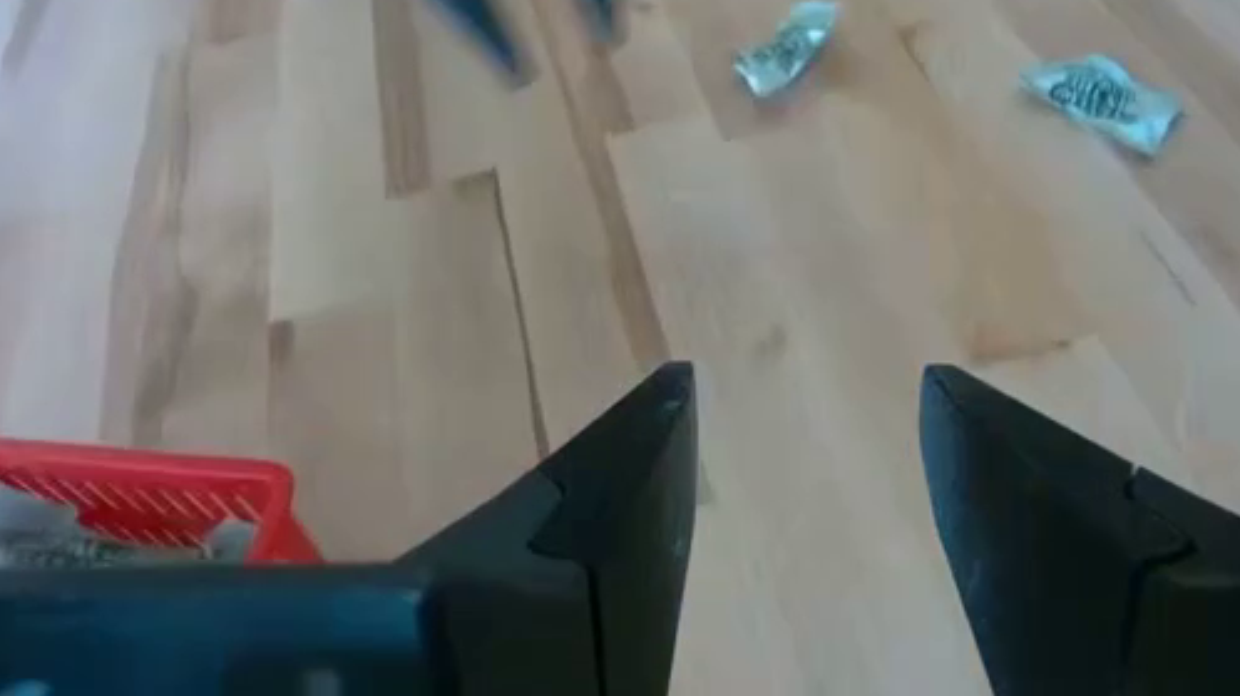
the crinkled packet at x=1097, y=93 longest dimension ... 52 mm.
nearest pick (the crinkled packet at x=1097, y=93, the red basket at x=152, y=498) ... The red basket.
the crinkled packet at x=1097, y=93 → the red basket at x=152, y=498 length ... 327 mm.
